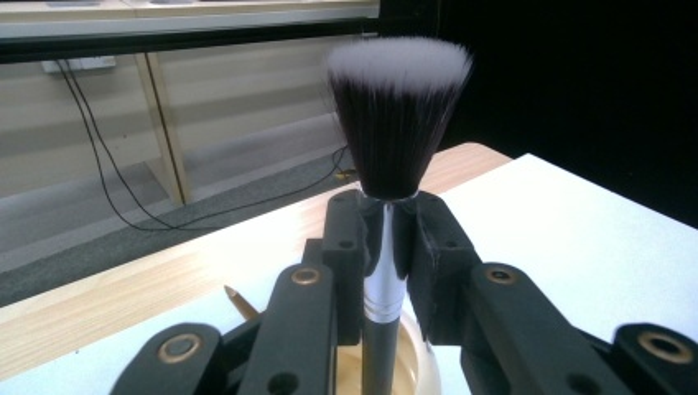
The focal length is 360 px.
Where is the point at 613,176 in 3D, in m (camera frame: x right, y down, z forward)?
(0.761, -0.058, 1.013)

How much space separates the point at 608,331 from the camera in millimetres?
298

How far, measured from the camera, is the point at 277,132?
1775 mm

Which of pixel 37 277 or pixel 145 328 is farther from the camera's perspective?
pixel 37 277

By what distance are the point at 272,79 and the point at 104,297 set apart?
4.139 ft

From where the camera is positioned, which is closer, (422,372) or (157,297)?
(422,372)

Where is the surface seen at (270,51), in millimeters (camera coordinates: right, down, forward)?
(-300, -566, 1382)

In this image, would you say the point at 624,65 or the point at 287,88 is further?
the point at 287,88

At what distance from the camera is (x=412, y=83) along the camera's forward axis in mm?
71

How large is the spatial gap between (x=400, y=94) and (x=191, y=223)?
148.1 centimetres

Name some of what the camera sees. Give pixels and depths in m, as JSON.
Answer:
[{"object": "dark white-tipped bristles", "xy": [397, 116], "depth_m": 0.074}, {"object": "holder", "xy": [425, 362], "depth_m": 0.162}]

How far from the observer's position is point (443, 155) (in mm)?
585

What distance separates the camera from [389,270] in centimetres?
9.4

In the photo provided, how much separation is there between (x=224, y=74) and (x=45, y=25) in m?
0.59

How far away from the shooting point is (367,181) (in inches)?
3.42

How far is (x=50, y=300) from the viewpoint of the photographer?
311mm

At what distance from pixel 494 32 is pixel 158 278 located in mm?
1201

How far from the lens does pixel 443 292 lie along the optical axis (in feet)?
0.25
